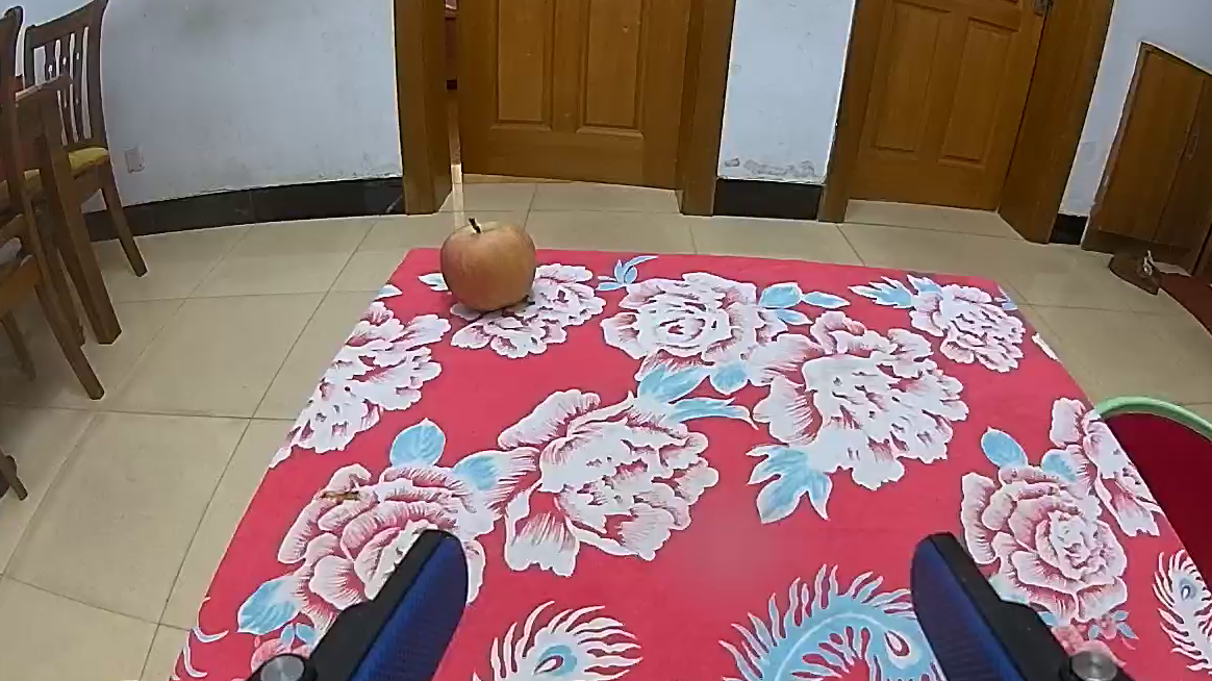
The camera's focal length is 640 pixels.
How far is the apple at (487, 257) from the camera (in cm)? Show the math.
Actual size ≈ 6.3 cm
Opposite edges: (479, 312), (493, 224)
Size in the image = sqrt((493 - 479)^2 + (312 - 224)^2) = 89 px
Depth = focal length * actual size / size in the image = 640 * 6.3 / 89 = 45.3 cm
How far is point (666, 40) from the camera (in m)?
1.85
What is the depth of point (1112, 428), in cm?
46.1
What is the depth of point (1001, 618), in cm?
8.4
